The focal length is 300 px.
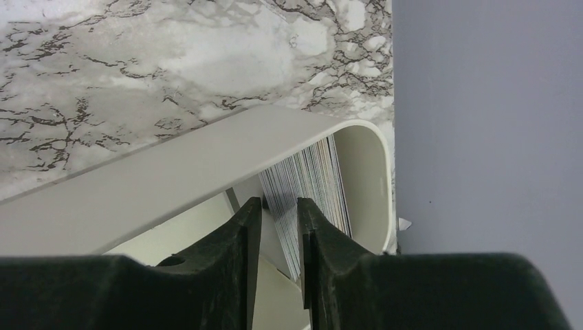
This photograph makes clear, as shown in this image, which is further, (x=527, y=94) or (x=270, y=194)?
(x=527, y=94)

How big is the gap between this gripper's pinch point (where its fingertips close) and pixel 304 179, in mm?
18

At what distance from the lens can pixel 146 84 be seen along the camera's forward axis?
151 mm

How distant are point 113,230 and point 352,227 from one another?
13.5 cm

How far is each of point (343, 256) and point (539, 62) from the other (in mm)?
234

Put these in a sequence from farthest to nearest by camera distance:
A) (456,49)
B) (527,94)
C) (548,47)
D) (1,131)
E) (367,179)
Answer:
(456,49) → (527,94) → (548,47) → (367,179) → (1,131)

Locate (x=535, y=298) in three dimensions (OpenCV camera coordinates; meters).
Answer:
(0.025, 0.014, 0.031)

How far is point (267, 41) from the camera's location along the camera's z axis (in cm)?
18.3

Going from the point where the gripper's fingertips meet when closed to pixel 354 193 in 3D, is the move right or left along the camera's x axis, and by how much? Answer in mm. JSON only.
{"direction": "right", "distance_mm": 44}

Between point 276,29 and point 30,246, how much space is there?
0.529ft

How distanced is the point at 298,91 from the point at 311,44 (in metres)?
0.033

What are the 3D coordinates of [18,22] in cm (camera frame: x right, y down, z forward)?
(-11.0, -5.8, 11.8)

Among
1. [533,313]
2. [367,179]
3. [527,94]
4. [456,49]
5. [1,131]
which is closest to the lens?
[533,313]

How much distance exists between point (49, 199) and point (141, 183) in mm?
42

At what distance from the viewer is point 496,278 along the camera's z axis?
3.2 cm

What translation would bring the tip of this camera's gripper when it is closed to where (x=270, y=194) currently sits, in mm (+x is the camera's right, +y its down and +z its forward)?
(-5, -4, 1)

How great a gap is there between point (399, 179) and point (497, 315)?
1.195 feet

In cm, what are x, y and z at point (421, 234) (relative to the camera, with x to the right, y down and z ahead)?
(16.6, 8.7, 38.6)

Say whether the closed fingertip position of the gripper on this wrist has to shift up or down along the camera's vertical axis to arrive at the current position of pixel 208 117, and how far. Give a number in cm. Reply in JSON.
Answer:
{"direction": "up", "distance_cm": 4.7}

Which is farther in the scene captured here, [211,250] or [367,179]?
[367,179]

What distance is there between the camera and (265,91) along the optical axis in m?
0.192

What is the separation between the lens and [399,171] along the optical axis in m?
0.371

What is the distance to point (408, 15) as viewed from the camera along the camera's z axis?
27.1 cm

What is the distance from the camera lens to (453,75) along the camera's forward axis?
265mm

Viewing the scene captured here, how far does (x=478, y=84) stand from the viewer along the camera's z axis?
0.251m

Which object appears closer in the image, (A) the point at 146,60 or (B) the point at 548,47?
(A) the point at 146,60

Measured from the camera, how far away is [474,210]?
309 millimetres
